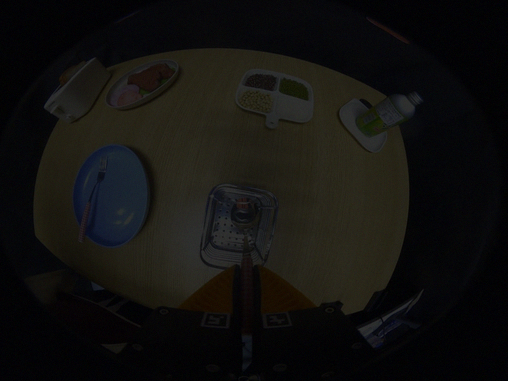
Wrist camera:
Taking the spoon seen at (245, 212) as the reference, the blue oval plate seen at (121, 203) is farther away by 0.035 m.
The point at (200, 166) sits 0.274 m from the camera.
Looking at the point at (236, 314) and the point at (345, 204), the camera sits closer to the point at (236, 314).
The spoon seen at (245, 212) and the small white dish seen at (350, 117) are 0.338 m apart.
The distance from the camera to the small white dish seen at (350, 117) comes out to 0.314 m.
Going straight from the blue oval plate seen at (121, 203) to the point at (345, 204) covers 0.407 m.
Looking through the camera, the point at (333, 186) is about 0.292 m away.
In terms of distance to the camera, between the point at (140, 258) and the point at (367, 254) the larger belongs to the point at (367, 254).
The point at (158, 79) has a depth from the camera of 0.265 m.
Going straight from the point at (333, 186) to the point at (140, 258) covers 0.379 m.
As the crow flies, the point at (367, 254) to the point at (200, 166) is 0.382 m.
